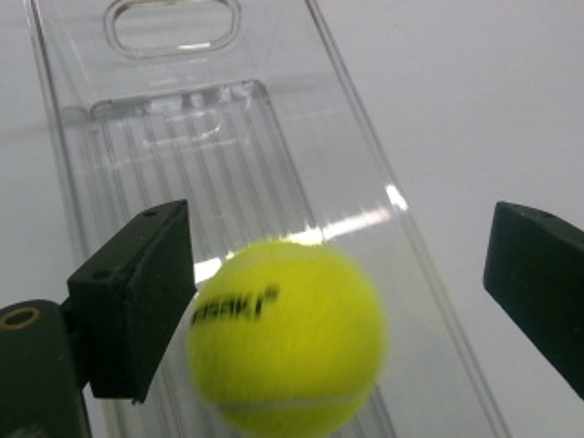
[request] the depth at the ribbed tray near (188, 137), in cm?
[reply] 20.8 centimetres.
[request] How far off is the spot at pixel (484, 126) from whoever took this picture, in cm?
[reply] 25.4 centimetres.
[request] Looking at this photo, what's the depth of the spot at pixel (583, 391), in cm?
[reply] 7.3 centimetres.
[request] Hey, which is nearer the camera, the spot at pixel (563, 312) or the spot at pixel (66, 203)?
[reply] The spot at pixel (563, 312).
